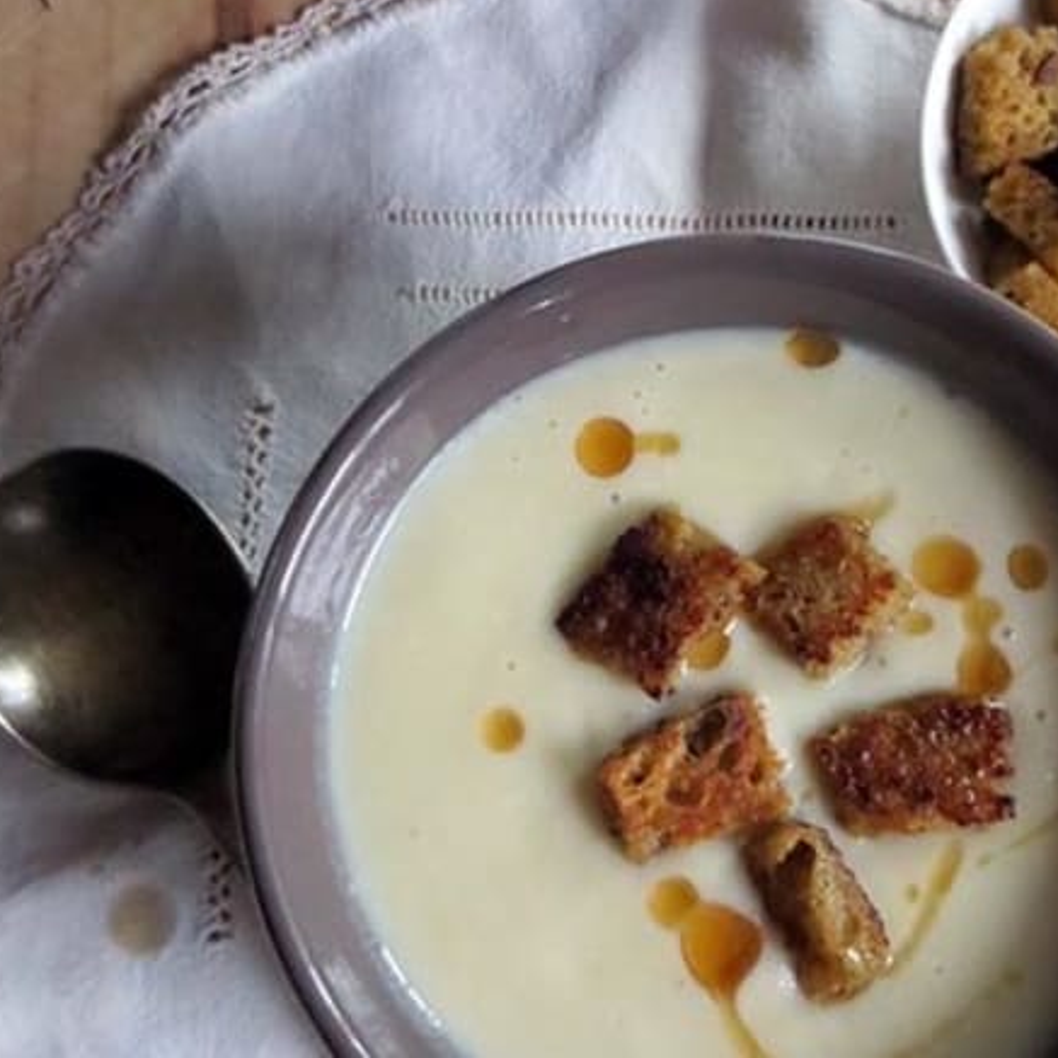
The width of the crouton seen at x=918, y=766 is 19 mm.
